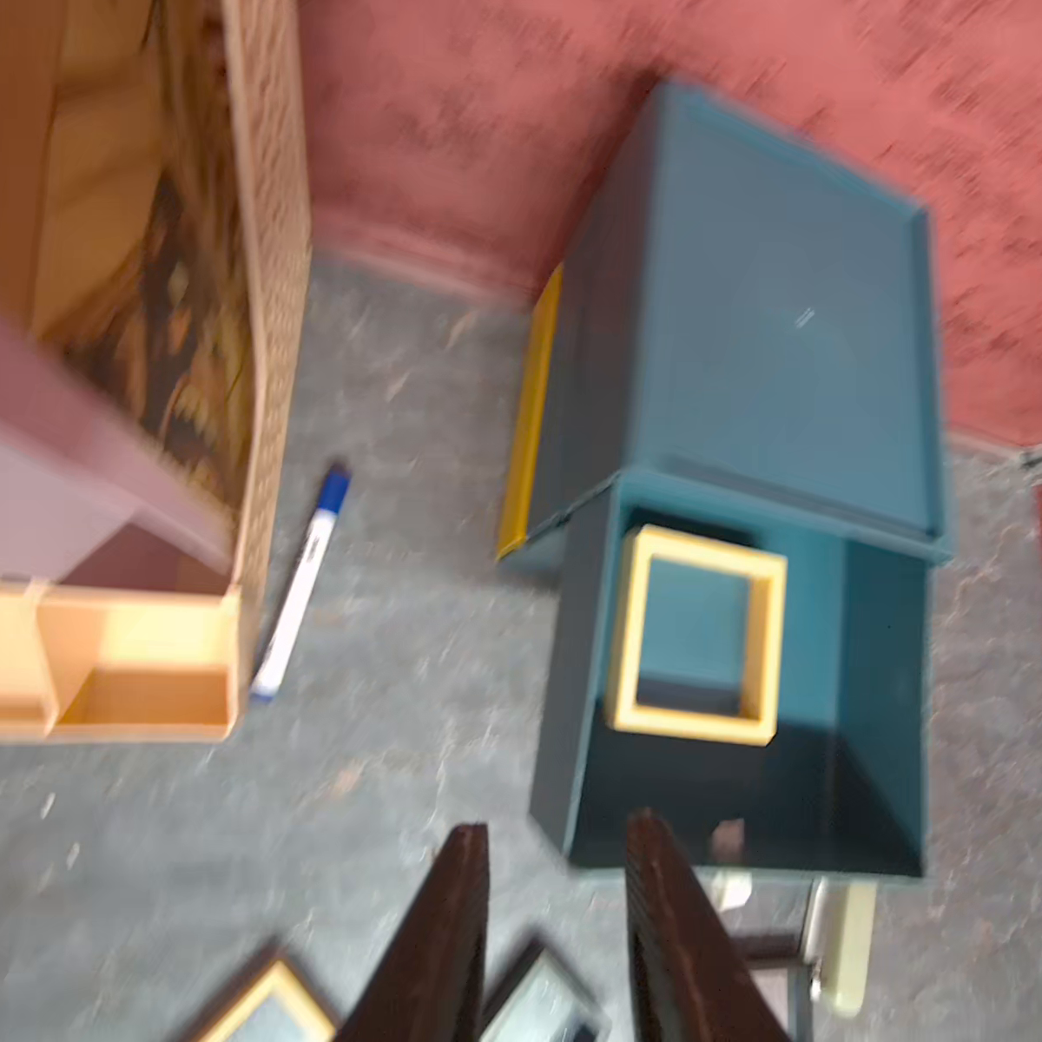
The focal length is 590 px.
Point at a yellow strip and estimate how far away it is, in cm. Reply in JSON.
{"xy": [521, 523], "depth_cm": 37.9}
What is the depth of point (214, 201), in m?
0.28
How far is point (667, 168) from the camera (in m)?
0.28
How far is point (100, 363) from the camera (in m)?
0.17
